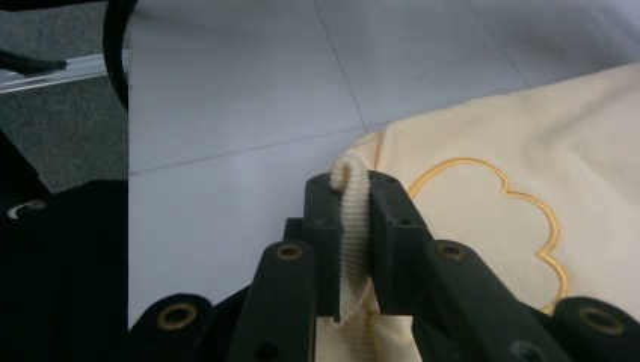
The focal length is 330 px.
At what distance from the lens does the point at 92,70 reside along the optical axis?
98.5 centimetres

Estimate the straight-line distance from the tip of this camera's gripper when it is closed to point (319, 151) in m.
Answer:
0.05

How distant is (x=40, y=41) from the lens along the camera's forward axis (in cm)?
103.2

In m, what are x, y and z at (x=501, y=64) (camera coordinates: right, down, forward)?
(0.103, -0.066, 0.182)

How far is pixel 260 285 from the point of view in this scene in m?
0.06

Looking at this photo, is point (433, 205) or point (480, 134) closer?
point (433, 205)

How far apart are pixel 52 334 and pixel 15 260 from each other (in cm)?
5.5

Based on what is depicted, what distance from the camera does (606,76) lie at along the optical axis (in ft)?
0.56

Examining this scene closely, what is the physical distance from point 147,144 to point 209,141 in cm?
2.8

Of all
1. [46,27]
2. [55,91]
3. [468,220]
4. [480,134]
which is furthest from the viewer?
[46,27]

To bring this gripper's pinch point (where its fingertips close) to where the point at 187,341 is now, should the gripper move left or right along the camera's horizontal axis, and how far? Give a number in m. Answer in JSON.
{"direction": "left", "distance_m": 0.030}

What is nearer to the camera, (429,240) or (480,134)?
(429,240)

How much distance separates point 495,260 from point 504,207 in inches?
0.97

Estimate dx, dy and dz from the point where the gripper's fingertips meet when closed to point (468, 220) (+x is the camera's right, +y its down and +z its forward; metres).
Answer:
(0.046, 0.006, 0.008)

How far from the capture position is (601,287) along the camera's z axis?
0.13 meters

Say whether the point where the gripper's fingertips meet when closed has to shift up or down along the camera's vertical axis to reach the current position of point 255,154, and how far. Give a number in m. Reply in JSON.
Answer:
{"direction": "up", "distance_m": 0.021}

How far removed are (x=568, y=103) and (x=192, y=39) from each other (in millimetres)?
198

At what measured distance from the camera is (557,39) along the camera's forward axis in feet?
0.63

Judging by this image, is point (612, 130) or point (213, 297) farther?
point (612, 130)

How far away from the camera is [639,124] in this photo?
15.5 centimetres

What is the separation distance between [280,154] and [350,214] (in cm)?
6.7

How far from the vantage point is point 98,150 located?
0.88 meters

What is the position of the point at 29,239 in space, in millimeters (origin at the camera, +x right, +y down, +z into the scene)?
(-174, 35, 195)

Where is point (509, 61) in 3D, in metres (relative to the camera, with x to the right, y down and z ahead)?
(0.107, -0.068, 0.183)

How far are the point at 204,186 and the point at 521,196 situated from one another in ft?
0.45

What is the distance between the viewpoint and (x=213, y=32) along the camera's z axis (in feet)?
0.60

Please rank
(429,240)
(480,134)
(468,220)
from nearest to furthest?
(429,240) < (468,220) < (480,134)
